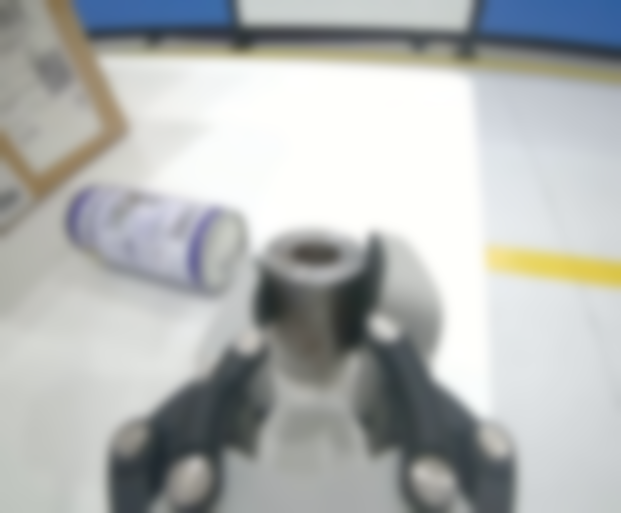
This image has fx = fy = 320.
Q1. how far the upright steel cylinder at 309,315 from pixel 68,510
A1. ~5.1 inches.

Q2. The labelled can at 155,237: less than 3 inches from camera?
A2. No.

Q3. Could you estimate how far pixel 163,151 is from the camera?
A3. ~11.2 inches.

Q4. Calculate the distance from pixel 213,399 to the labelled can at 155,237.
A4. ~4.5 inches.

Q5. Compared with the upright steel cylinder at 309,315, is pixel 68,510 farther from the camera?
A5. Yes.

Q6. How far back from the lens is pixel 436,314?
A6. ~3.5 inches.

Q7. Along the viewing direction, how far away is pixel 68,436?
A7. ~5.8 inches.

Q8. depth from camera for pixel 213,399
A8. ~2.9 inches.

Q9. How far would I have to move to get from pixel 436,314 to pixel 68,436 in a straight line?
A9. ~6.6 inches.

